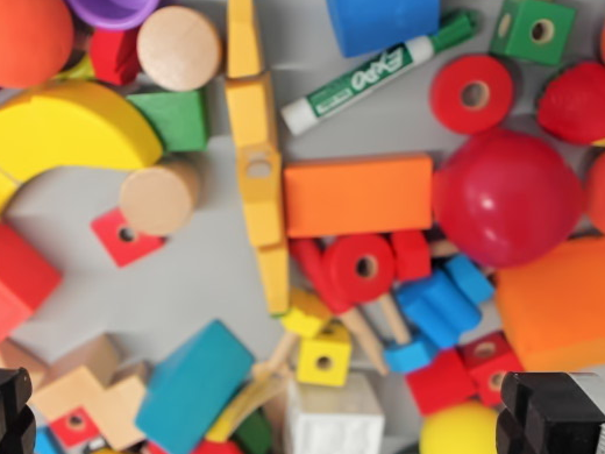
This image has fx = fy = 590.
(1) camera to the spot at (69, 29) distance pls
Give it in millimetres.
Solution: That's 309 millimetres.
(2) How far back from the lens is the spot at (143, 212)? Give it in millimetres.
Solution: 340 millimetres, roughly.
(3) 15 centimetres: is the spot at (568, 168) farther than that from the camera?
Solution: Yep
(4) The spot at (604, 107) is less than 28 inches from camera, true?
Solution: Yep
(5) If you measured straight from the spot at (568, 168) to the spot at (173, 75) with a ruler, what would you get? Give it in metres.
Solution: Around 0.223 metres.
